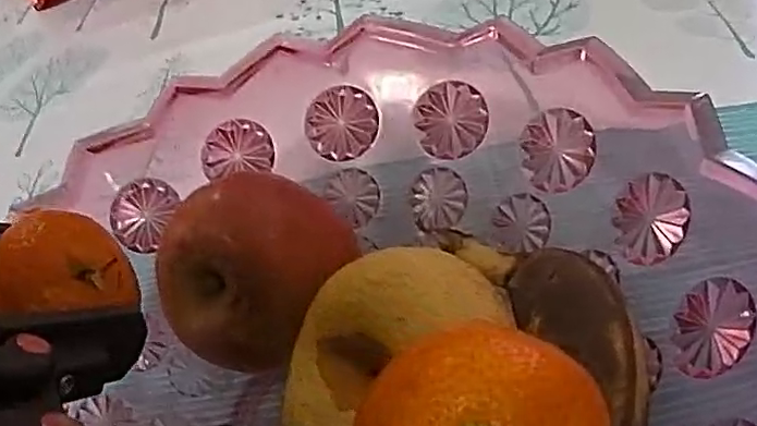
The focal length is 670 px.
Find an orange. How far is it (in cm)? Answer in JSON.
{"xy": [58, 266], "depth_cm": 13.4}
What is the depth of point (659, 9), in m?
0.350
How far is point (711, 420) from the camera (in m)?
0.163
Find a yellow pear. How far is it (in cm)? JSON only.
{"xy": [390, 309], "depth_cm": 16.4}
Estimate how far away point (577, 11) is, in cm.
35.5
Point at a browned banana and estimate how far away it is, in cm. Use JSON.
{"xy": [575, 331], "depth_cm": 17.7}
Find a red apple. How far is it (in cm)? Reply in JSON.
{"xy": [254, 271], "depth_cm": 18.7}
